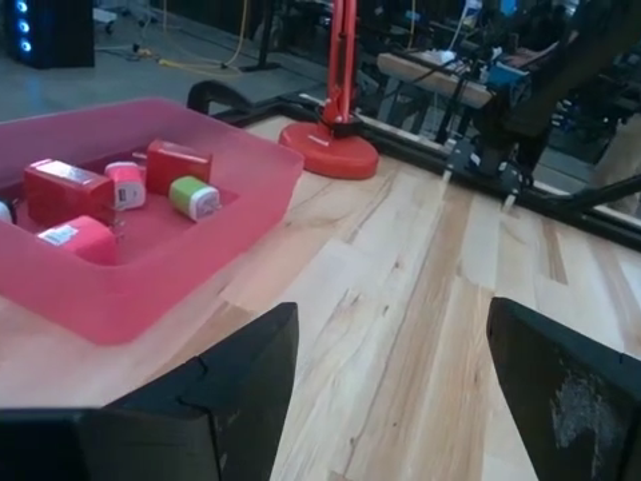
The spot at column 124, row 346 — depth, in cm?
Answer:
28.2
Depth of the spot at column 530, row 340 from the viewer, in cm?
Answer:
8.1
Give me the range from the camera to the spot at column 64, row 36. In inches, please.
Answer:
134.1
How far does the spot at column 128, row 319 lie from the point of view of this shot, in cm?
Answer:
27.1
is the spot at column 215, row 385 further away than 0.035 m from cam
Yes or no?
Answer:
yes
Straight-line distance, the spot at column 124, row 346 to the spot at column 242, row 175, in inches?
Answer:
9.4
